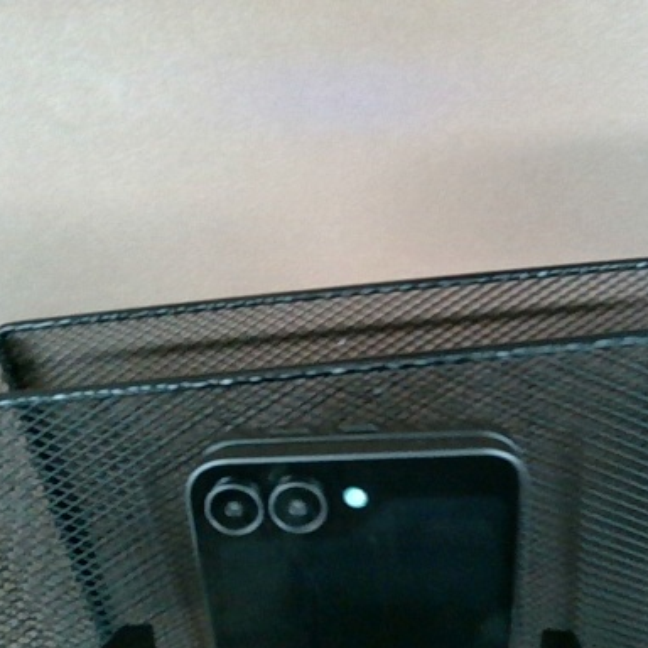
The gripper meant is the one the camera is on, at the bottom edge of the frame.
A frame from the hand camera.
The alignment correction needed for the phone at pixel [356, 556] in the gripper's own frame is 0.2 cm to the right and 2.9 cm up.
